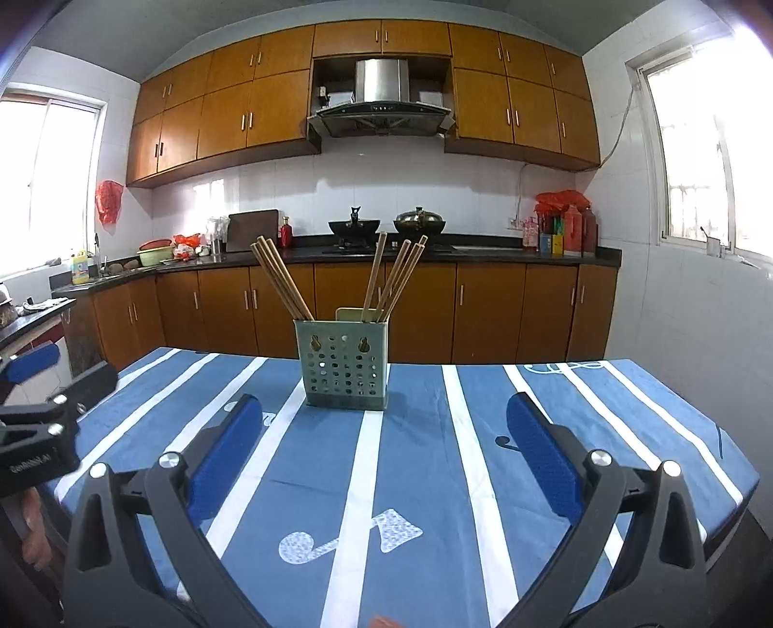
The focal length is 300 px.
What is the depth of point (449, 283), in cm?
155.4
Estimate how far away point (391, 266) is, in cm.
153.8
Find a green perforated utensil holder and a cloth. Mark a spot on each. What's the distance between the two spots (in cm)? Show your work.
Green perforated utensil holder: pixel (342, 354), depth ≈ 41.4 cm
Cloth: pixel (398, 513), depth ≈ 25.1 cm
Gap across the image ≈ 16.3 cm
Depth gap = 41.4 - 25.1 = 16.3 cm
Distance = sqrt(gap across the image^2 + depth gap^2) = sqrt(16.3^2 + 16.3^2) = 23.1 cm
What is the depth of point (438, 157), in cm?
188.2
